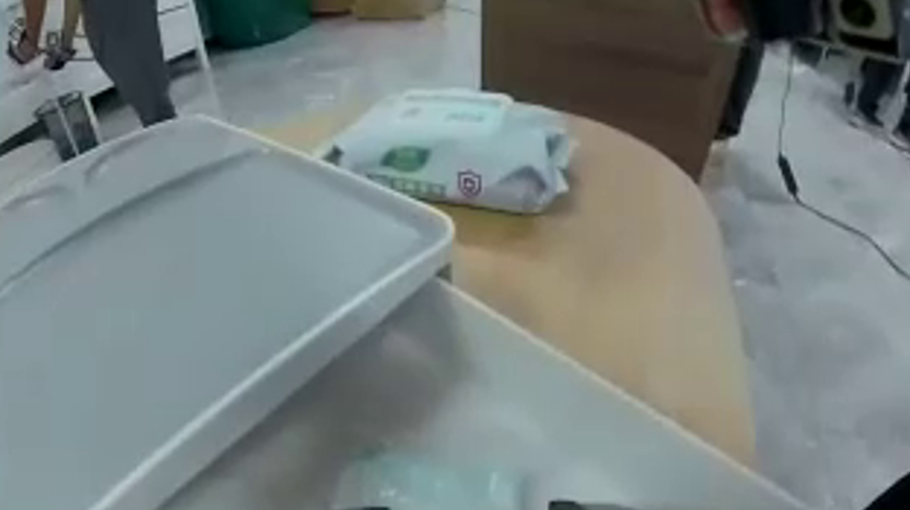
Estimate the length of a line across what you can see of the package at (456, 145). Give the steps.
Actual size ≈ 18.3 cm
Edge pixels: (346, 131), (571, 161)
Size in pixels = √((571 - 346)² + (161 - 131)²) = 227 px
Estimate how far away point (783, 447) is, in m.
0.669
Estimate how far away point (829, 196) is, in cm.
126.4
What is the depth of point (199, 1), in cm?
246.6
